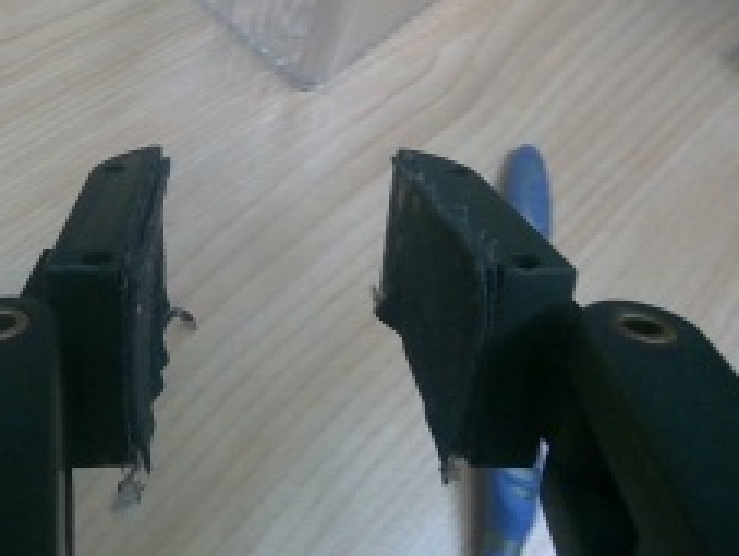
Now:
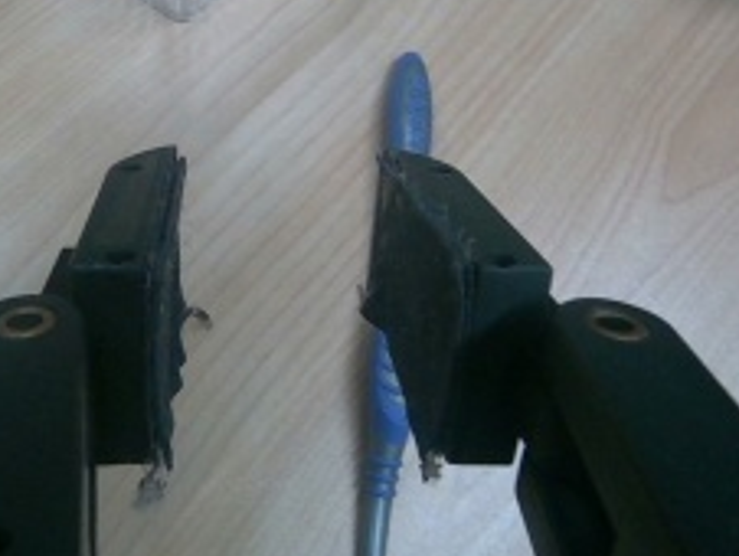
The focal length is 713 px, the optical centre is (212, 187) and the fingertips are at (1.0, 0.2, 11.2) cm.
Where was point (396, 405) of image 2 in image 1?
[518, 498]
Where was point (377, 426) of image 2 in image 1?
[495, 522]
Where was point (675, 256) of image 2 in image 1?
out of view
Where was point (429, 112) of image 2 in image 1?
[548, 205]
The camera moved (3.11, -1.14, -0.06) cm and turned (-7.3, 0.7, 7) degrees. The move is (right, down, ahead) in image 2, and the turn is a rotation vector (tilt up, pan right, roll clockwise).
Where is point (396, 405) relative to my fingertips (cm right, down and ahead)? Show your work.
Same point in image 1: (518, 498)
Lens distortion: small
With the camera's turn undone = (518, 498) rotated by (7.3, -0.7, -7) degrees = (524, 357)
Parallax in x = 524 − 396 = 128 px
Pixels from centre = 524 − 212 = 312 px
Depth = (focal length × move right − pixels from centre × move ahead) / parallax = (713 × 3.11 − 312 × (-0.06)) / 128 = (2217.43 − (-18.72)) / 128 = 2236.15 / 128 = 17.5 cm
Right of the camera = (x − centre x) × depth / focal length = (396 − 212) × 17.5 / 713 = 4.5 cm
Down from the camera = (y − centre y) × depth / focal length = (405 − 187) × 17.5 / 713 = 5.4 cm
Offset = (right, down, depth) − fingertips = (4.5, 5.4, 17.5) − (1.0, 0.2, 11.2) = (3.5, 5.2, 6.3) cm
Between the fingers? no
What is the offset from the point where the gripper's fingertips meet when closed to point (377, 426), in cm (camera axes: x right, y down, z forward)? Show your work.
Same point in image 1: (495, 522)
Lens distortion: small
With the camera's turn undone = (495, 522) rotated by (7.3, -0.7, -7) degrees = (504, 382)
Parallax in x = 504 − 377 = 127 px
Pixels from centre = 504 − 212 = 292 px
Depth = (focal length × move right − pixels from centre × move ahead) / parallax = (713 × 3.11 − 292 × (-0.06)) / 127 = (2217.43 − (-17.52)) / 127 = 2234.95 / 127 = 17.6 cm
Right of the camera = (x − centre x) × depth / focal length = (377 − 212) × 17.6 / 713 = 4.1 cm
Down from the camera = (y − centre y) × depth / focal length = (426 − 187) × 17.6 / 713 = 5.9 cm
Offset = (right, down, depth) − fingertips = (4.1, 5.9, 17.6) − (1.0, 0.2, 11.2) = (3.1, 5.7, 6.4) cm
Between the fingers? no
